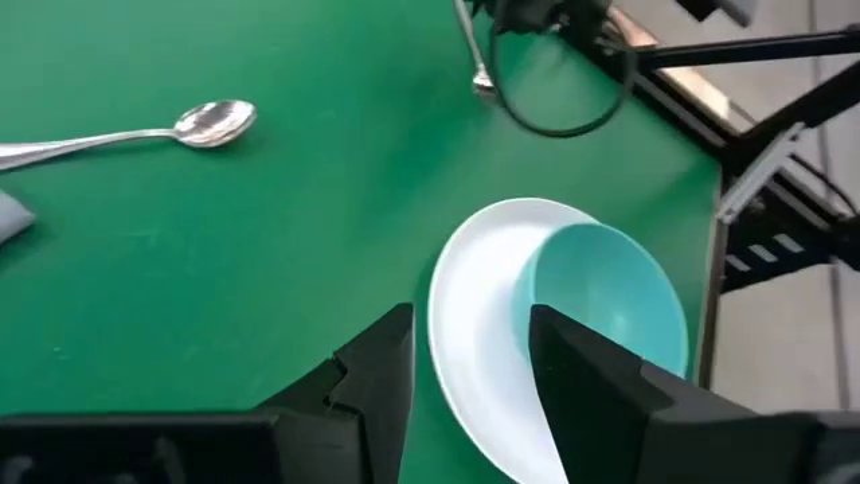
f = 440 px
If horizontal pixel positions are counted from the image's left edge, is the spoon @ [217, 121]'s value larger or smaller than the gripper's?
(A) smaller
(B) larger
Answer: A
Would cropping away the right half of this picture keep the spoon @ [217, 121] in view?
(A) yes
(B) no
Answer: A
